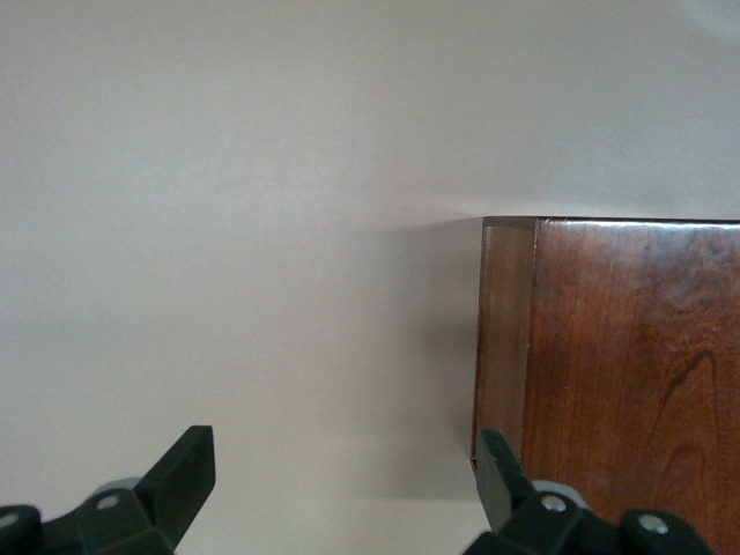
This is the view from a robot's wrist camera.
**Question:** What is the remaining forward travel for the fingers to reach the box at x=612, y=360 in meters? Number only.
**Answer:** 0.231

**Question:** How far must I translate sideways so my jaws align with the box at x=612, y=360 in meters? Number only. Use signs: + is left.
**Answer:** -0.222

